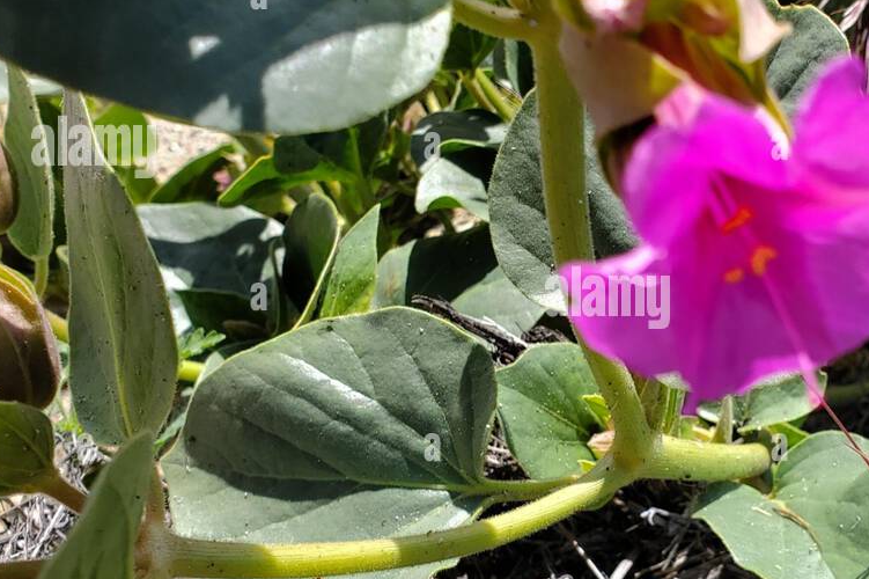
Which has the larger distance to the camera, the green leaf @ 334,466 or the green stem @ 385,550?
green leaf
